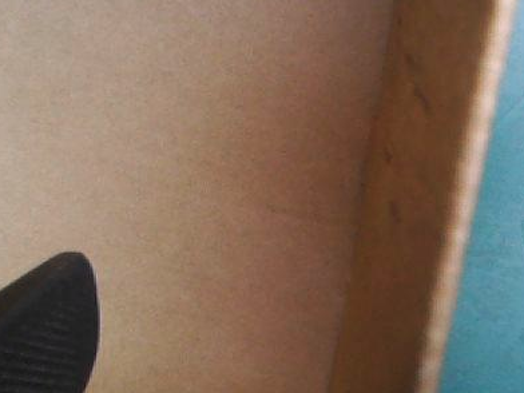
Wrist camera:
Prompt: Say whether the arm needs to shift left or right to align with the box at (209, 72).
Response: left

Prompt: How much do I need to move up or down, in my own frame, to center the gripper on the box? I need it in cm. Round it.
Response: up 2 cm

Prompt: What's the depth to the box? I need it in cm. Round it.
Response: approximately 19 cm

